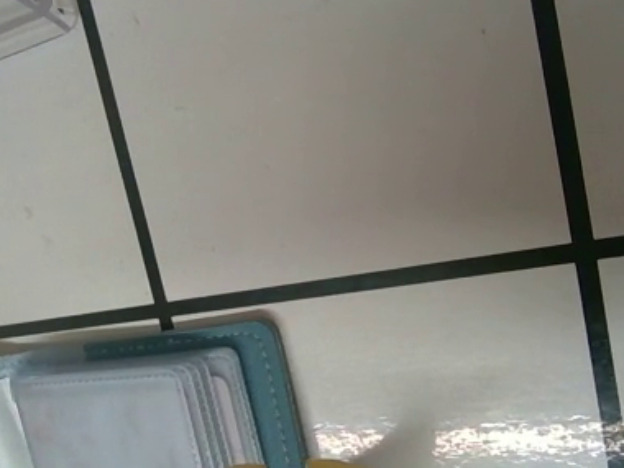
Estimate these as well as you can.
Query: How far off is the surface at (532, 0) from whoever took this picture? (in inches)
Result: 4.9 in from the camera.
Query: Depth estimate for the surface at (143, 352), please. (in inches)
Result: Depth: 6.6 in.
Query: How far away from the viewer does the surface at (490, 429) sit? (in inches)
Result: Approximately 5.6 in.
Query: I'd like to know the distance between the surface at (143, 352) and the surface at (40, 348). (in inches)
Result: Around 1.5 in.
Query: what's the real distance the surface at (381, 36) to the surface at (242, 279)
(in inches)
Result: Close to 2.5 in.
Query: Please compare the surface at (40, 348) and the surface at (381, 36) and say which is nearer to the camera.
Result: That's the surface at (381, 36).
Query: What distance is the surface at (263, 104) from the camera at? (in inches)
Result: About 5.7 in.
